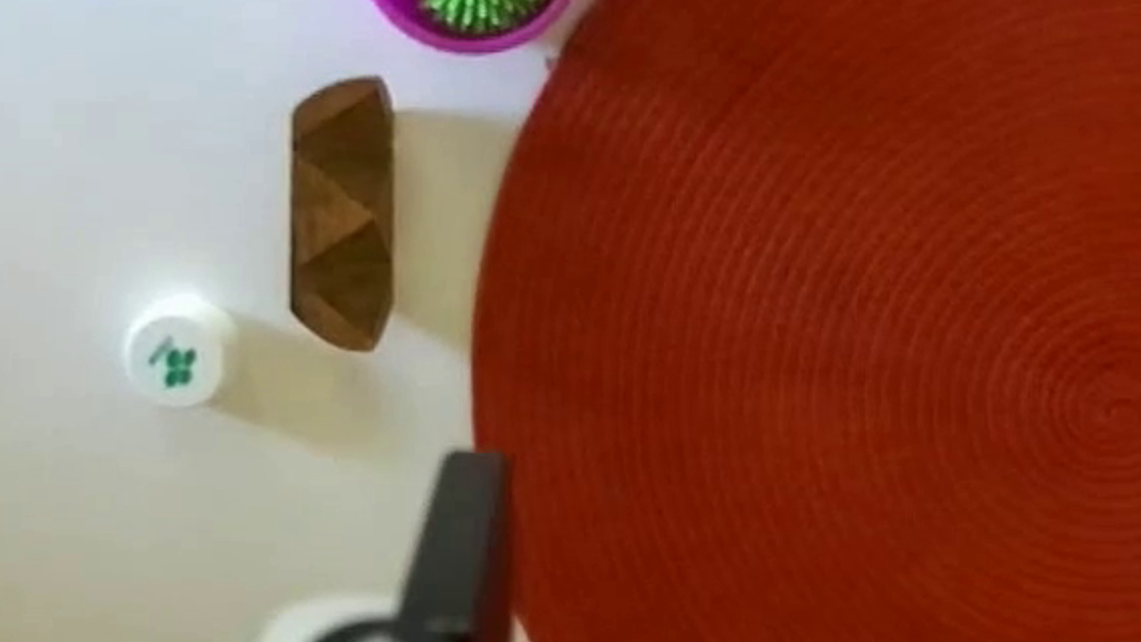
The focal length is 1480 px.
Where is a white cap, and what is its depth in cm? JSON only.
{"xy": [180, 337], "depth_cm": 41.4}
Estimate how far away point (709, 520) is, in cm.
43.3
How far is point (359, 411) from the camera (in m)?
0.43
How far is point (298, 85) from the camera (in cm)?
41.0
